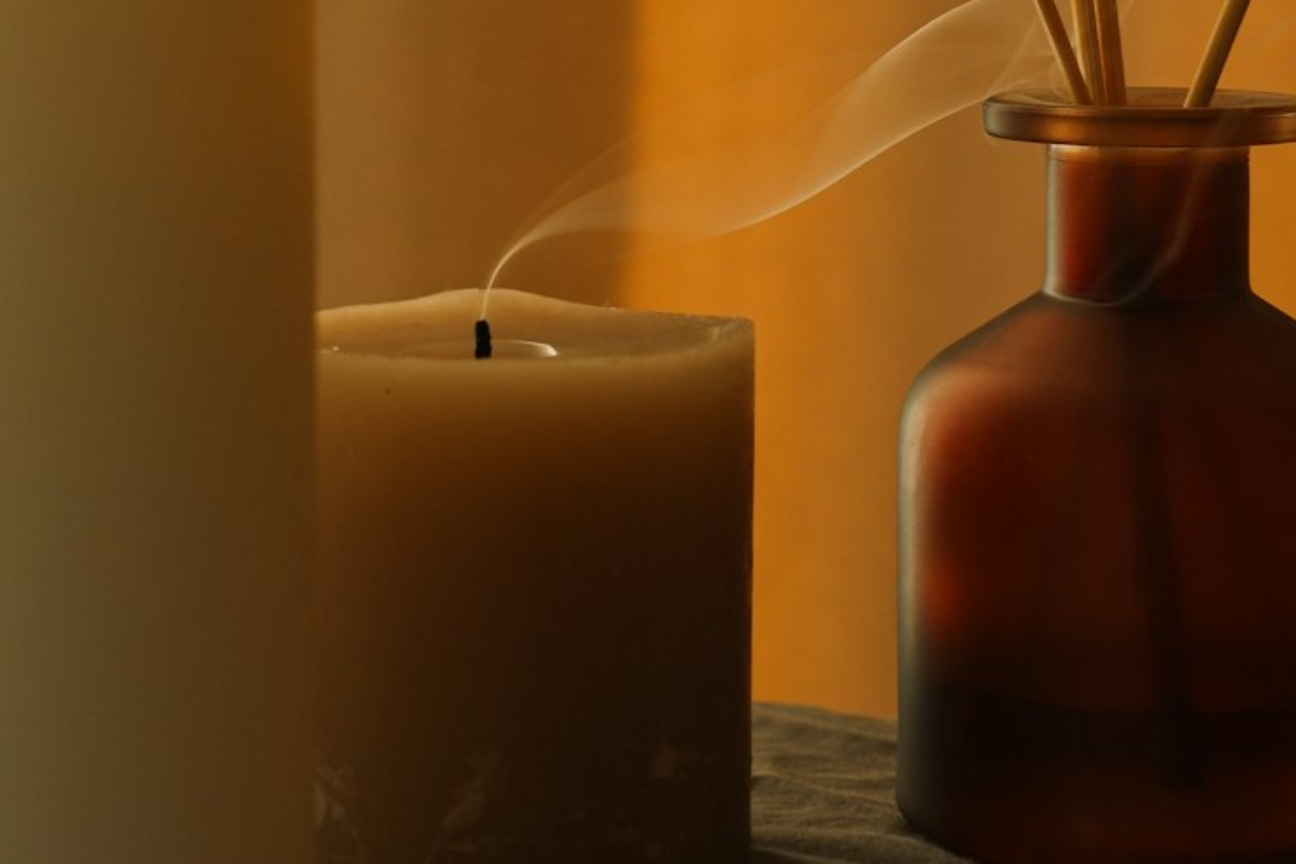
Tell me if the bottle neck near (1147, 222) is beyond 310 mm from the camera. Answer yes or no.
Yes
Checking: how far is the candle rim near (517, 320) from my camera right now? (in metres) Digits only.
0.623
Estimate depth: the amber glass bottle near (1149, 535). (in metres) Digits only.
0.593
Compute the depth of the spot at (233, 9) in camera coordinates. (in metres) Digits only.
0.522
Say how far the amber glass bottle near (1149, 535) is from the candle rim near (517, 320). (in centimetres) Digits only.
9.6
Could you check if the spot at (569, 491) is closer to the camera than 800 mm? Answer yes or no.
Yes
